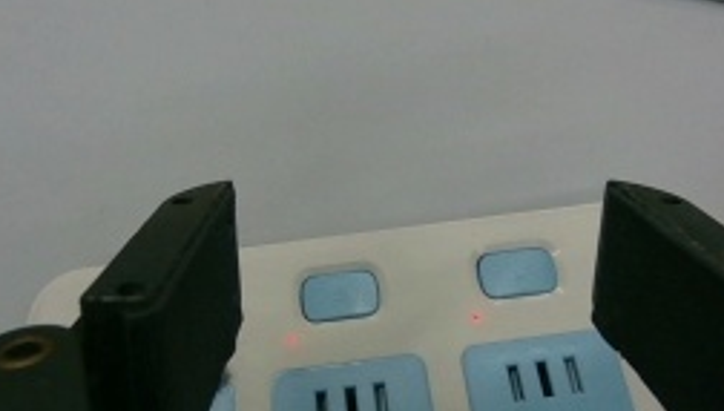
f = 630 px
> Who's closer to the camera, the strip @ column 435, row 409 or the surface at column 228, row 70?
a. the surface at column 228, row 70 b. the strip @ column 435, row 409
b
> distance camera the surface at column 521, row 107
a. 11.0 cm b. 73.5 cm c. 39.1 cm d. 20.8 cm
d
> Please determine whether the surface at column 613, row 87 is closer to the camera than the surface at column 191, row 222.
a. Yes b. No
b
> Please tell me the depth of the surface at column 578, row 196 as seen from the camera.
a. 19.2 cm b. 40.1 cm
a
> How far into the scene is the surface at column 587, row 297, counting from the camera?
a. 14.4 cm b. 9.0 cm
a
